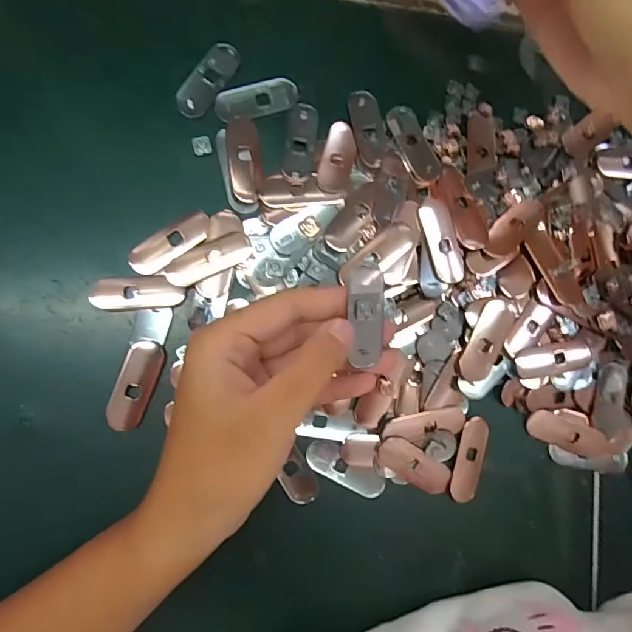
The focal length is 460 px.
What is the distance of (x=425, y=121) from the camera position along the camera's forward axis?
288 mm

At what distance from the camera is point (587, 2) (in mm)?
176

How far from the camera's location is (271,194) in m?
0.271

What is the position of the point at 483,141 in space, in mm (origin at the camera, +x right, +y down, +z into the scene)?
(105, -110, 290)

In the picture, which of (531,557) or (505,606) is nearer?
(505,606)

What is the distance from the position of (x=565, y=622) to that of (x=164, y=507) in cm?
20.4

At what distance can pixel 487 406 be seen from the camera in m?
0.285

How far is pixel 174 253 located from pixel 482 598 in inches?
10.26

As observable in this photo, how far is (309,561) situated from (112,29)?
407mm

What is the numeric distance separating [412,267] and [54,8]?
0.308 m

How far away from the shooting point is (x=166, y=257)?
263mm

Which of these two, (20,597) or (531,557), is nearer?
(20,597)

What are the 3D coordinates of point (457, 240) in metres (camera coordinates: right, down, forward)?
(0.083, -0.044, 0.270)

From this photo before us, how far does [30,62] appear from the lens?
0.331 m

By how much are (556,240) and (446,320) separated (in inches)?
3.41

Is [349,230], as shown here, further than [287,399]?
Yes

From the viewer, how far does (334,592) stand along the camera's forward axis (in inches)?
10.92

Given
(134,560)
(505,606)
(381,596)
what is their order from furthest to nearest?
(381,596), (505,606), (134,560)

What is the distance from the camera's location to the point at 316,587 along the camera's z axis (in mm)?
276

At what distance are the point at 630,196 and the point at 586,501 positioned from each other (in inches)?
7.68

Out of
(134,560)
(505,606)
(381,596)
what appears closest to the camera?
(134,560)

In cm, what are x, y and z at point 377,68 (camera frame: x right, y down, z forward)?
(3.8, -15.3, 28.6)

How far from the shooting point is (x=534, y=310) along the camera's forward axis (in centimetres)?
27.4
